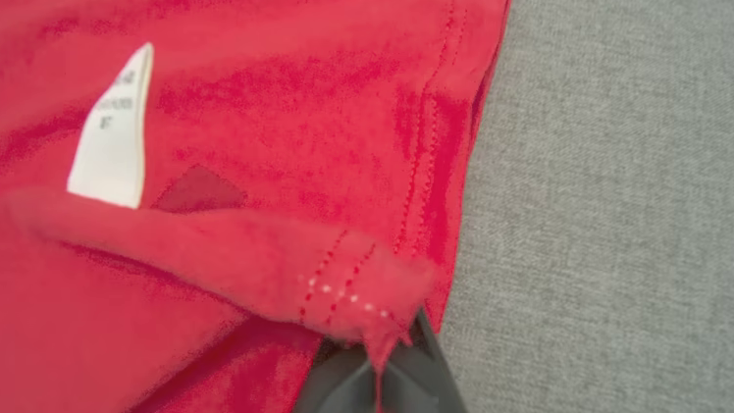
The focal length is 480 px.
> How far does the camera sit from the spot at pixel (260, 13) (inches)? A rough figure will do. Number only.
7
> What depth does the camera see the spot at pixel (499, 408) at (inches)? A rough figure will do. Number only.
5
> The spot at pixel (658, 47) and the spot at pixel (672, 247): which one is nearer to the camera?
spot at pixel (672, 247)
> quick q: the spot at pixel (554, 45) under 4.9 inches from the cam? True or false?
false
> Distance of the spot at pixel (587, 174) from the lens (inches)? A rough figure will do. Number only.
6
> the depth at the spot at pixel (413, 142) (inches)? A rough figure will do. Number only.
6
